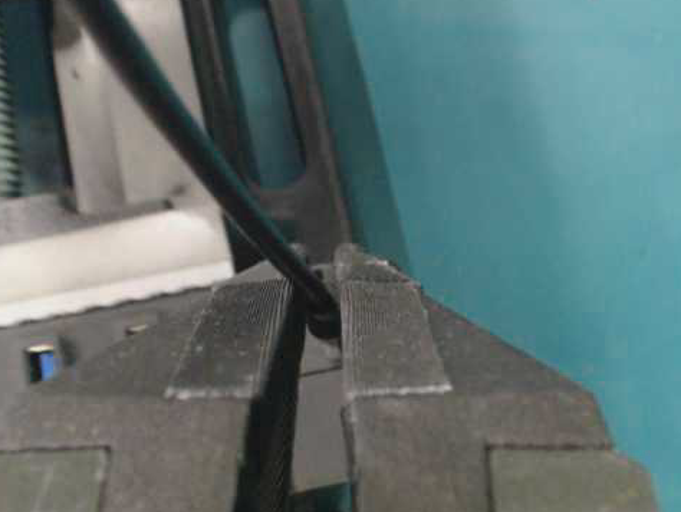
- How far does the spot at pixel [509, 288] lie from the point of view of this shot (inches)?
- The depth is 10.0 inches.
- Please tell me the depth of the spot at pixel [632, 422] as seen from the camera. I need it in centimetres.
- Estimated at 24.7 centimetres.
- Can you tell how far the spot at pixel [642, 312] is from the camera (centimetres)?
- It's 25.4 centimetres away.
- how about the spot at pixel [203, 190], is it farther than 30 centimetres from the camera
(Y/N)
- N.
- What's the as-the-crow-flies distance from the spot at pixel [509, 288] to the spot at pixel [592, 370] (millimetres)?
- roughly 31 millimetres
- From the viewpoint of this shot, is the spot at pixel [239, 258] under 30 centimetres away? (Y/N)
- Y.
